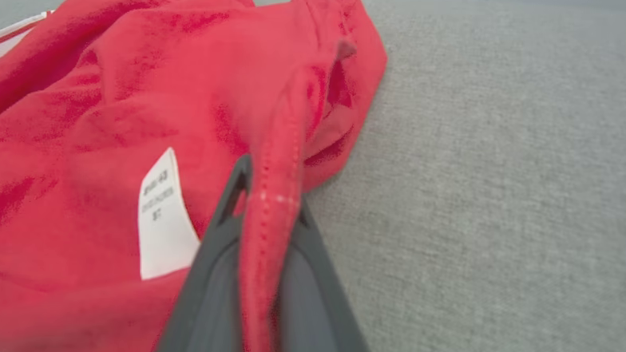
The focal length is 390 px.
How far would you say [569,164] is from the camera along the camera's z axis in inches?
6.76

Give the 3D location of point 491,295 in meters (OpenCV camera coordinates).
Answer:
(0.058, 0.039, 0.138)

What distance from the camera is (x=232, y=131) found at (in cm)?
16.2

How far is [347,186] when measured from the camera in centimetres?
16.9

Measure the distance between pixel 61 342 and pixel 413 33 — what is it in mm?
246

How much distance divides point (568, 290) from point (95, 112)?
7.58 inches

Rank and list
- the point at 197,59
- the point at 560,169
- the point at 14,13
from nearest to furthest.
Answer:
the point at 560,169 < the point at 197,59 < the point at 14,13

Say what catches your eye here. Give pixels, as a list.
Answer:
- hem (271, 213)

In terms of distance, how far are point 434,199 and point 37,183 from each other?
172 mm

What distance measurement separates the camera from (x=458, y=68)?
0.732 feet

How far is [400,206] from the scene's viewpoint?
0.161 m

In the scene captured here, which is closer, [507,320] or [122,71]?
[507,320]

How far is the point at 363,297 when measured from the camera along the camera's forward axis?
0.455 ft

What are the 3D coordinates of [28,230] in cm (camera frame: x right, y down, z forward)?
(-11.8, 2.3, 15.1)

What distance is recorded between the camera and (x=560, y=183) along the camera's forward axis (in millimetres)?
166

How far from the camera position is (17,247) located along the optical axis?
146mm

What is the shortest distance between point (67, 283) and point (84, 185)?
39 mm

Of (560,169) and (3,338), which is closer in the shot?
(3,338)
